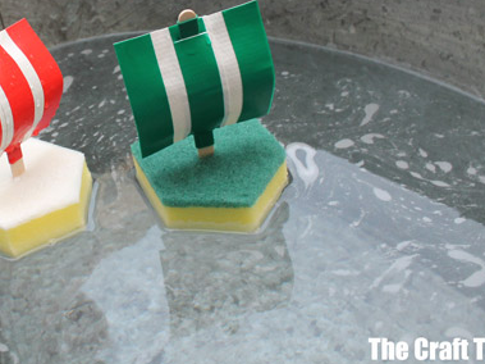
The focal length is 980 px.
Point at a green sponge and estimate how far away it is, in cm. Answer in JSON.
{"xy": [216, 180], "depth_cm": 57.3}
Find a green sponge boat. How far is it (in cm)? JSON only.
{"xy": [206, 119], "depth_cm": 56.4}
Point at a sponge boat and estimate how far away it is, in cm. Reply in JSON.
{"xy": [9, 130], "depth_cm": 55.8}
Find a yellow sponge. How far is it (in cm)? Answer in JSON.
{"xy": [18, 200], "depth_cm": 57.8}
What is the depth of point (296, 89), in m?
0.69
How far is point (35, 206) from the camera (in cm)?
57.0
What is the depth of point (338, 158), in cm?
61.4
